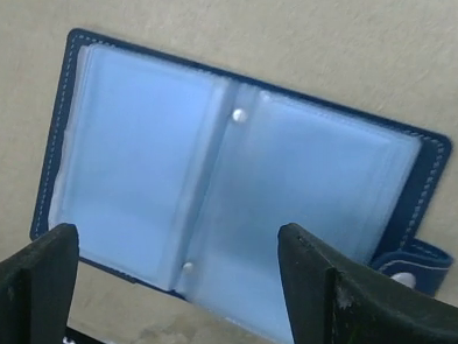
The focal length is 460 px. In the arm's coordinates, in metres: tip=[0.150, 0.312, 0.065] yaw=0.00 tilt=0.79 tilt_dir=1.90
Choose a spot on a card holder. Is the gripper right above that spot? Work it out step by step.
Card holder: at (180, 162)
Where the gripper would land: (214, 206)
Offset right in the picture ≈ -0.015 m
Offset up in the picture ≈ 0.018 m
Picture right, in the arm's axes = (cos(yaw), sin(yaw)) = (cos(0.00), sin(0.00)) = (1.000, 0.000)
Picture up, in the arm's axes = (-sin(yaw), cos(yaw)) = (0.000, 1.000)
Move = offset right * picture right + offset up * picture up = -0.015 * (1.000, 0.000) + 0.018 * (0.000, 1.000) = (-0.015, 0.018) m
Target = tip + move = (0.150, 0.312) + (-0.015, 0.018) = (0.135, 0.330) m
Distance to move = sqrt((-0.015)^2 + 0.018^2) = 0.023 m
Lined up (within 0.02 m)? 0.023 >= 0.02, so no
